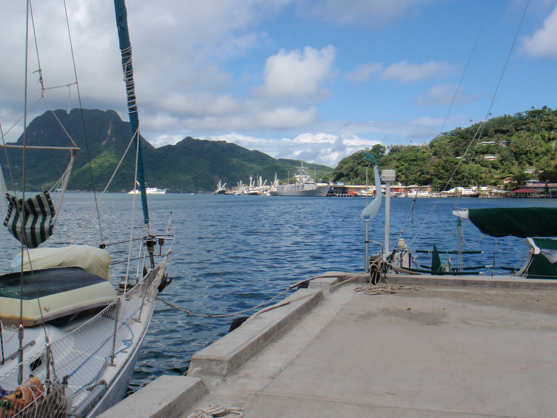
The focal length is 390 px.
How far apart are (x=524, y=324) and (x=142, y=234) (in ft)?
89.1

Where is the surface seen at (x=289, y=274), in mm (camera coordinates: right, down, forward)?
(416, 2526, 14961)

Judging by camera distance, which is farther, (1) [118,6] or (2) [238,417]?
(1) [118,6]

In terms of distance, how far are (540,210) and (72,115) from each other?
15697 millimetres

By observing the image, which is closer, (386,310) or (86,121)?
(386,310)

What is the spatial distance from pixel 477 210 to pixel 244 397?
810cm

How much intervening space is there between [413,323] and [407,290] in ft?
6.46

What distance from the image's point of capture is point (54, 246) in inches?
747

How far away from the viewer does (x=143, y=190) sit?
28.1 ft

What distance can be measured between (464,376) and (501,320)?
91.7 inches

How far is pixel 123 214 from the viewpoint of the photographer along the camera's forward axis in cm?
4606

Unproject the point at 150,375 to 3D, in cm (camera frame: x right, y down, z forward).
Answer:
(-227, 295, 693)

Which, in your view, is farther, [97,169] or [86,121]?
[97,169]

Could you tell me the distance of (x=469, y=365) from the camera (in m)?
3.94

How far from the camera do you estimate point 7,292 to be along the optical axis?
5.00m

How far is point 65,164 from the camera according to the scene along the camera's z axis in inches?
308

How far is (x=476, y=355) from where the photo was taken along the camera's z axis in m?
4.20

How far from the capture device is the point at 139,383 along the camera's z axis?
6.61 m

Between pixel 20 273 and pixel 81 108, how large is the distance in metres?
3.18

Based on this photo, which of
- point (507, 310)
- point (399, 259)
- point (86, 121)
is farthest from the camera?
point (86, 121)

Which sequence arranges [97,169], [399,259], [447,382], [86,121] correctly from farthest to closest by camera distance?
[97,169]
[86,121]
[399,259]
[447,382]

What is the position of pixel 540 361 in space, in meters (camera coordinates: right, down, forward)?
(2.67, 1.56, 3.98)

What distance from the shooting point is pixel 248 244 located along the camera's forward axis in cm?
2362
